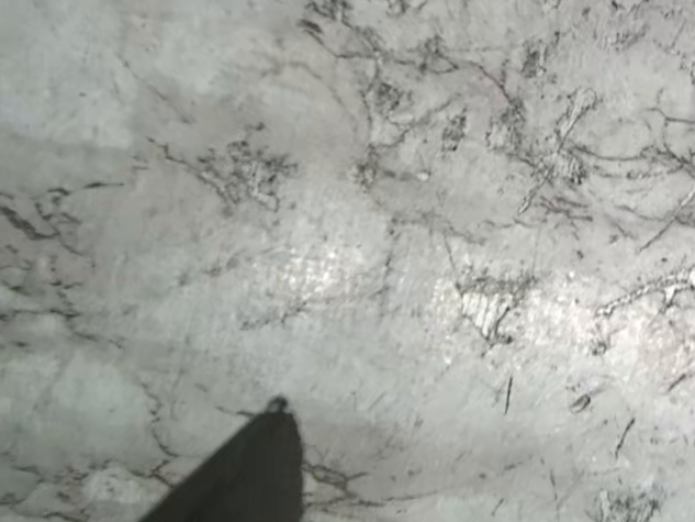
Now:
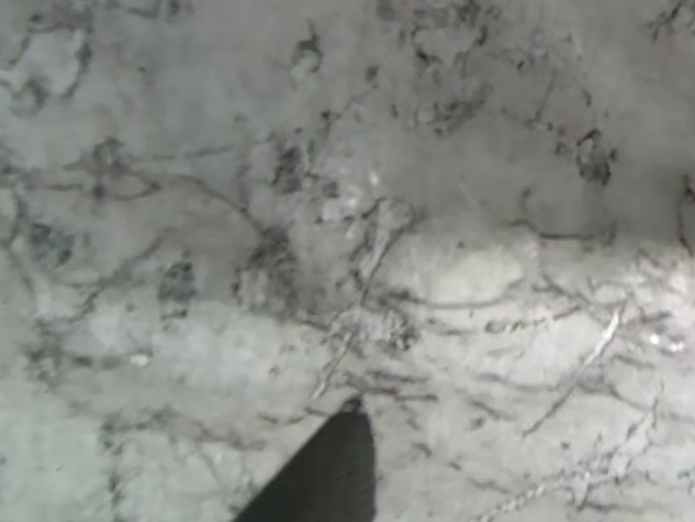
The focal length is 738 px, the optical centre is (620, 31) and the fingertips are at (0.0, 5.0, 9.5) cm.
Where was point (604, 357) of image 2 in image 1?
[693, 201]
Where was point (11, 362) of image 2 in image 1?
[347, 170]
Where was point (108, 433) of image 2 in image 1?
[393, 224]
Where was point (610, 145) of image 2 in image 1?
out of view
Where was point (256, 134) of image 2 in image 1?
[517, 41]
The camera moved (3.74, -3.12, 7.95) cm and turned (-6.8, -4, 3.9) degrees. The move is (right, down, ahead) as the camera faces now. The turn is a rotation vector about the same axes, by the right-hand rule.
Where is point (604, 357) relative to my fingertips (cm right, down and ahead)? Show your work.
Match in image 1: (693, 201)
Lens distortion: small
With the camera's turn undone = (693, 201) rotated by (6.8, 4, -3.9) degrees = (752, 105)
Shift in y = 105 - 357 = -252 px
Pixels from centre = 105 - 31 = 74 px
Depth = (focal length * move down - pixels from centre * move ahead) / shift = (738 * (-3.12) - 74 * 7.95) / (-252) = (-2302.56 - 588.3) / (-252) = -2890.86 / (-252) = 11.5 cm
Right of the camera ~ -0.3 cm
Down from the camera ~ 4.8 cm
Offset = (right, down, depth) - fingertips = (-0.3, 4.8, 11.5) - (0.0, 5.0, 9.5) = (-0.3, -0.2, 2.0) cm
Between the fingers? no
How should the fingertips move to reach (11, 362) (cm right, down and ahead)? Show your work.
Match in image 1: (347, 170)
Lens distortion: small
With the camera's turn undone = (347, 170) rotated by (6.8, 4, -3.9) degrees = (415, 95)
Shift in x = 415 - 11 = 404 px
Pixels from centre = 415 - 620 = -205 px
Depth = (focal length * move right - pixels from centre * move ahead) / shift = (738 * 3.74 - (-205) * 7.95) / 404 = (2760.12 - (-1629.75)) / 404 = 4389.87 / 404 = 10.9 cm
Right of the camera ~ -9.0 cm
Down from the camera ~ 4.6 cm
Offset = (right, down, depth) - fingertips = (-9.0, 4.6, 10.9) - (0.0, 5.0, 9.5) = (-9.0, -0.4, 1.4) cm
Between the fingers? no
